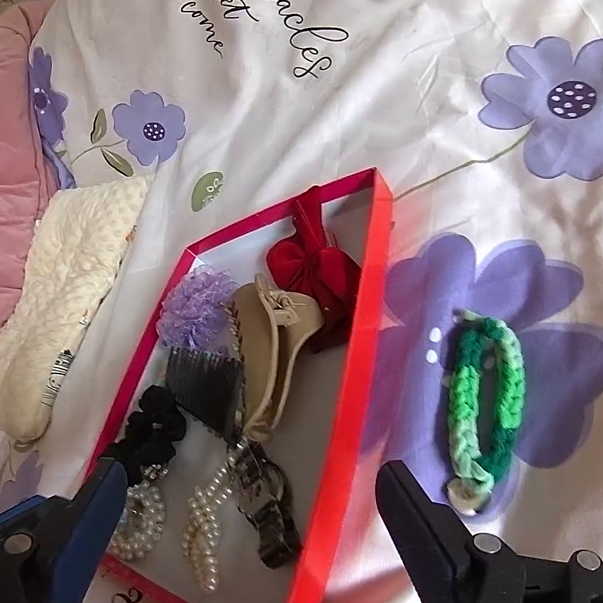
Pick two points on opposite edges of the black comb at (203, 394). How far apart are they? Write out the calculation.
Actual size: about 4.6 cm
Endpoints: (200, 421), (209, 352)
Size in the image = sqrt((209 - 200)^2 + (421 - 352)^2) = 70 px
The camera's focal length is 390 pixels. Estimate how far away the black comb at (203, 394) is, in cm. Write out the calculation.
Depth = focal length * actual size / size in the image = 390 * 4.6 / 70 = 25.6 cm
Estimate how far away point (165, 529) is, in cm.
23.0
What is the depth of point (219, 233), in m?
0.351
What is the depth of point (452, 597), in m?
0.061
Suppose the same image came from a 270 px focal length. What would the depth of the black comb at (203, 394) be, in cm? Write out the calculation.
Depth = focal length * actual size / size in the image = 270 * 4.6 / 70 = 17.7 cm
